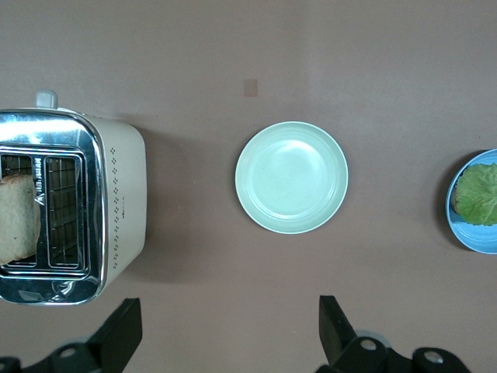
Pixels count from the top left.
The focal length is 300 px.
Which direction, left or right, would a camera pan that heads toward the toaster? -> left
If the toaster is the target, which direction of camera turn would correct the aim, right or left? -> left
